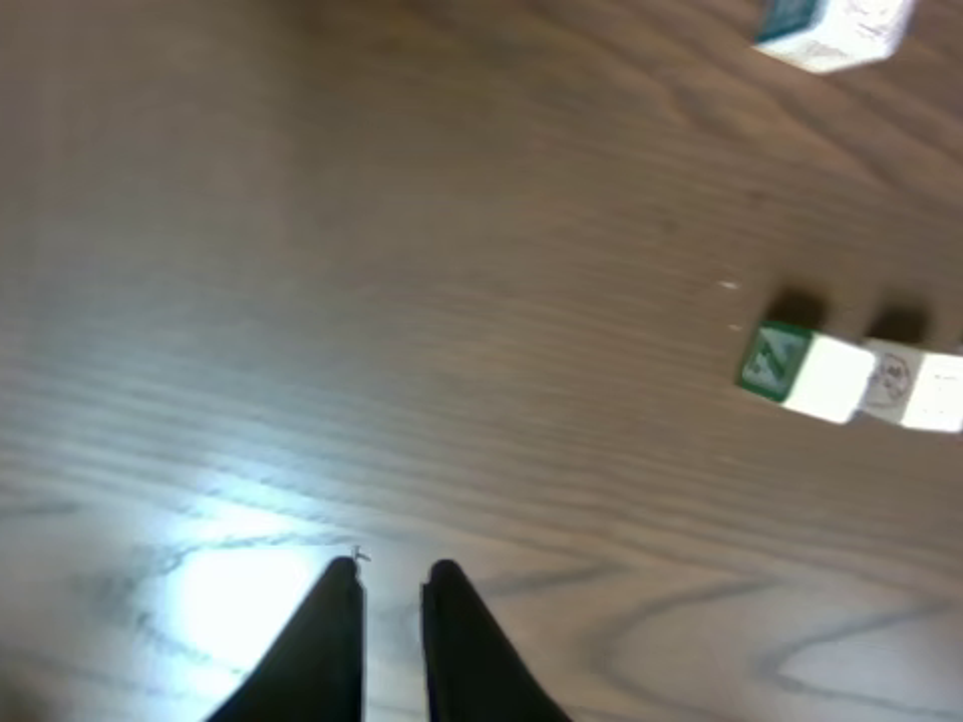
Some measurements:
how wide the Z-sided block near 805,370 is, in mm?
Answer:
30 millimetres, roughly.
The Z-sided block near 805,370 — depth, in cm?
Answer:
Maybe 24.1 centimetres.
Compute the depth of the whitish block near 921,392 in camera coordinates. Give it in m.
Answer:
The whitish block near 921,392 sits about 0.253 metres away.
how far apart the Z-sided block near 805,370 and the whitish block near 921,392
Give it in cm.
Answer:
That's roughly 5.7 centimetres.
